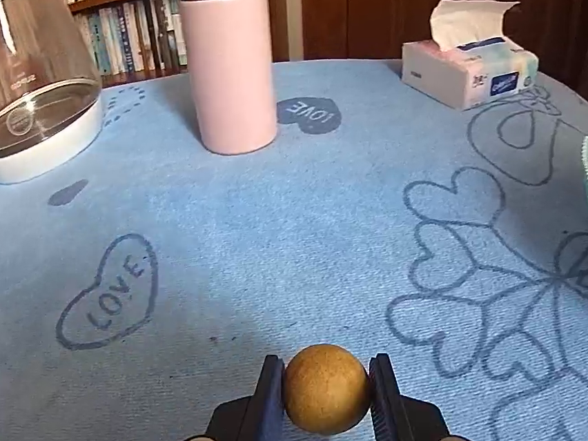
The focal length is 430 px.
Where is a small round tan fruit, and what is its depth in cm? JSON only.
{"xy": [324, 377], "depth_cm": 10.9}
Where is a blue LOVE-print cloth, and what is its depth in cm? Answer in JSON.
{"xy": [79, 312], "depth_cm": 20.3}
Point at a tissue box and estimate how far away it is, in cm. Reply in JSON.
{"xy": [466, 75], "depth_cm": 35.0}
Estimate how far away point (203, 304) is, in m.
0.210
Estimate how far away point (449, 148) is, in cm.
31.5
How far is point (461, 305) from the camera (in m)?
0.208
